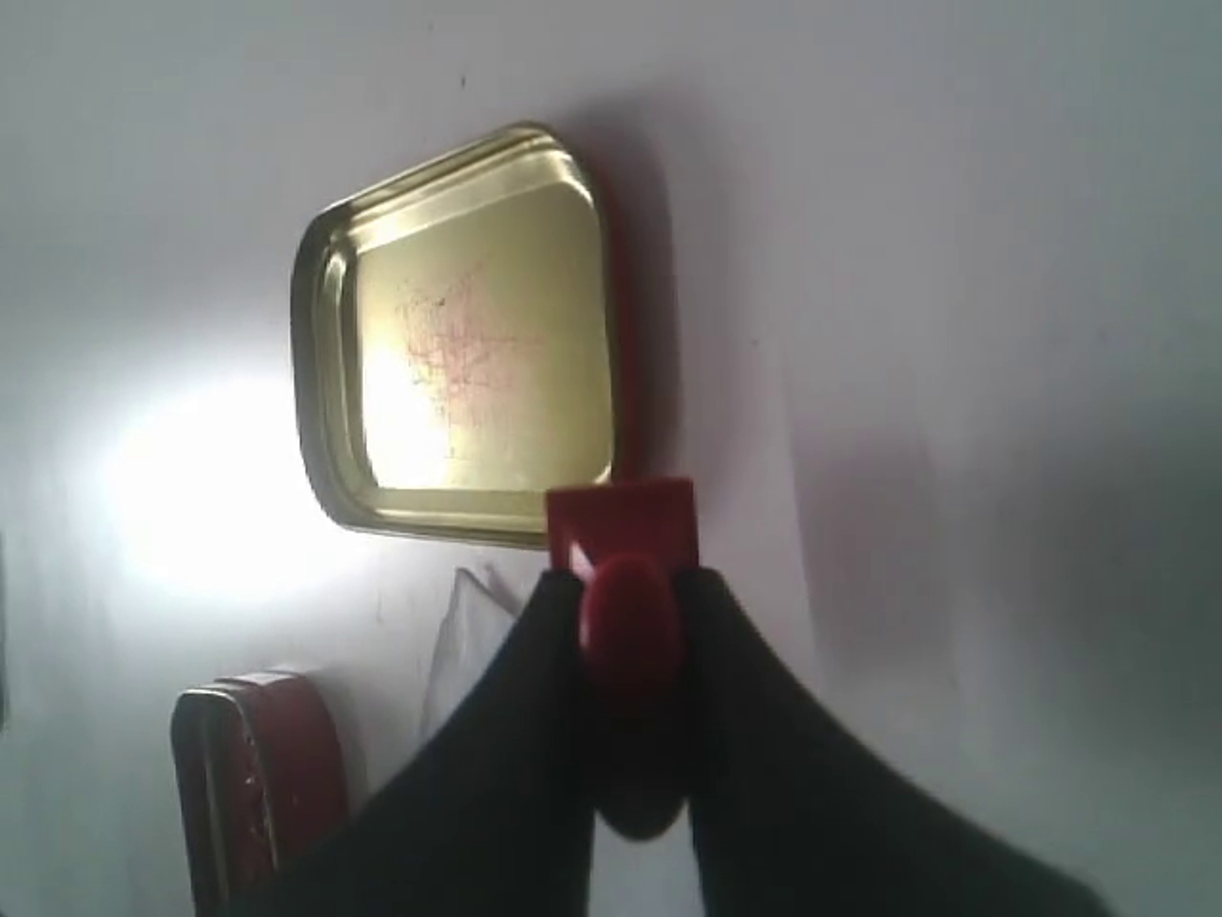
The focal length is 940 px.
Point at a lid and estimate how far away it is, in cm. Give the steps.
Pixel: (455, 333)
Edges: (442, 158), (466, 537)
Size in pixels = √((466 − 442)² + (537 − 158)²) = 380 px
True size ≈ 9.1 cm
Depth = focal length × true size ÷ size in pixels = 940 × 9.1 ÷ 380 = 22.5 cm
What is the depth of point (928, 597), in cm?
14.4
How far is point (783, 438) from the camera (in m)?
0.162
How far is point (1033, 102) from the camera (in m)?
0.131
